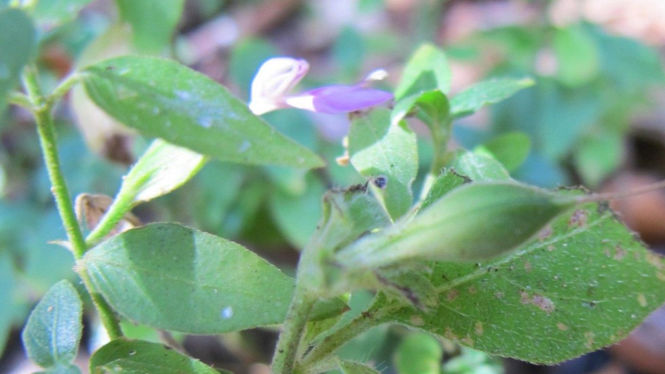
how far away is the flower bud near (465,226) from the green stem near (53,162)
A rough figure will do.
I'd say 5 cm.
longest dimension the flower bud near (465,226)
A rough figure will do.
That's around 2 cm.
